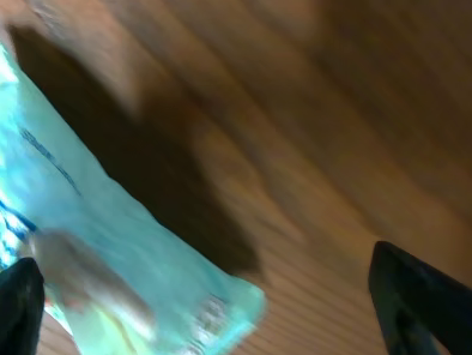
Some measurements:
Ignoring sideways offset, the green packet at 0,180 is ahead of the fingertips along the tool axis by 0.7in.
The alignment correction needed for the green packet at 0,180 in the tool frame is 2.1in left and 0.7in up.
